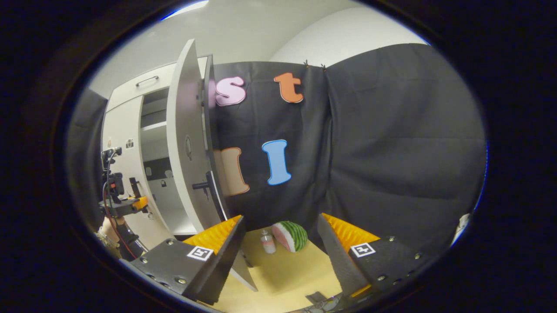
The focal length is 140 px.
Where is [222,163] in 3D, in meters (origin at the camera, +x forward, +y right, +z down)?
(0.604, -0.262, 0.018)

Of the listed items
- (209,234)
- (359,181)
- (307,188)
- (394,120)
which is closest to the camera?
(209,234)

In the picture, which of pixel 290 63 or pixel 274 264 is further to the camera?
pixel 290 63

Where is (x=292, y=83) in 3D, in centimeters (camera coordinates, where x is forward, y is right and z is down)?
(65.8, 6.9, -46.8)

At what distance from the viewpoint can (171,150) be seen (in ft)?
0.415

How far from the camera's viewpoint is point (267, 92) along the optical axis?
2.100 feet

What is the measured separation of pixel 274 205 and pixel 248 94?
0.674 metres

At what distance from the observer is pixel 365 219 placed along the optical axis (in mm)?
545

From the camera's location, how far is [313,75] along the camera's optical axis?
2.188ft

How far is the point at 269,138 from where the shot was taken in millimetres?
657

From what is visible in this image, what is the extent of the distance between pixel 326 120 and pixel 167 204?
105.2 centimetres

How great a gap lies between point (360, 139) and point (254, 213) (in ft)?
2.238

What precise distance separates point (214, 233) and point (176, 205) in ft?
2.517

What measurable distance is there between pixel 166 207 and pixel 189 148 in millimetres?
730

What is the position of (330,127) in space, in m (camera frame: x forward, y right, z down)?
(0.703, 0.271, -0.199)

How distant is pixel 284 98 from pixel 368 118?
0.423 m

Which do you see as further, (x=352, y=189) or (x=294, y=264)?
(x=352, y=189)

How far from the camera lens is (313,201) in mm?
779

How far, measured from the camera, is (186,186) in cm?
13.9

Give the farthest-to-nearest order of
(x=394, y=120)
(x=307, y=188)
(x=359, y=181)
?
1. (x=307, y=188)
2. (x=359, y=181)
3. (x=394, y=120)

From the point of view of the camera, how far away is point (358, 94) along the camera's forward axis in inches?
20.94

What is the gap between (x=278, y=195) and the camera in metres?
0.717

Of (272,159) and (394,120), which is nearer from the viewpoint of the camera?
(394,120)
